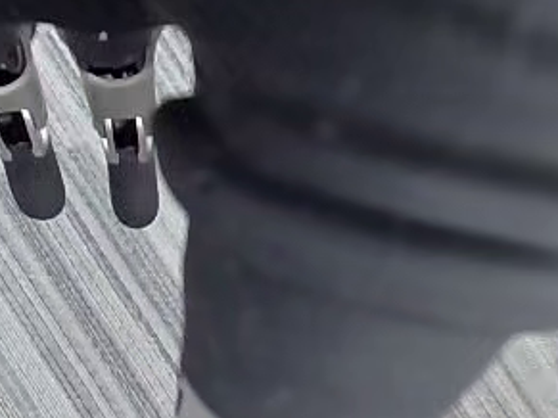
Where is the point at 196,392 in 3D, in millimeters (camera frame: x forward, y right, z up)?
(69, -10, -22)

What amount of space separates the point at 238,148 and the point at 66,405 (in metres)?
0.571

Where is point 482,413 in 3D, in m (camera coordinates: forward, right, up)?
(0.849, 0.295, -0.297)

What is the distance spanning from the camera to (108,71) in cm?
12.3

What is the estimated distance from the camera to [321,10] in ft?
0.150

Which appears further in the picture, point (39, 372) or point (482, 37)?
point (39, 372)

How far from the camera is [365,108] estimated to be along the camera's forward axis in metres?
0.047

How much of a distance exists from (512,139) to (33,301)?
0.594m

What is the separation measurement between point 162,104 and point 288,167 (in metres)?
0.019

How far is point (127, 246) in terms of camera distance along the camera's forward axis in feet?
2.150

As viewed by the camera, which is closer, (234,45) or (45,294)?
(234,45)

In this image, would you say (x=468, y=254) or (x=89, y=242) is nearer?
(x=468, y=254)

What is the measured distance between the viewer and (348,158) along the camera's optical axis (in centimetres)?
4.9

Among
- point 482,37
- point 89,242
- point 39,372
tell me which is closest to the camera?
point 482,37

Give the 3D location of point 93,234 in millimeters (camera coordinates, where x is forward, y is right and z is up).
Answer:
(638, -208, -27)

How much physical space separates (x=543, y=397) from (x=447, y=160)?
1019 mm

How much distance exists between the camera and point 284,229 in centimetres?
5.1

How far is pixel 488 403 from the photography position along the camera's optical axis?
0.865 meters

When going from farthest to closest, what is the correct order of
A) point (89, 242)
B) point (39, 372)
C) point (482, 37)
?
point (89, 242) → point (39, 372) → point (482, 37)

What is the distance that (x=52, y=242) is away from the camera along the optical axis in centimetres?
60.8

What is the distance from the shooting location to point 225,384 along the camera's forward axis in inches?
2.55

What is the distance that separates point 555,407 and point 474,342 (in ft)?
3.360
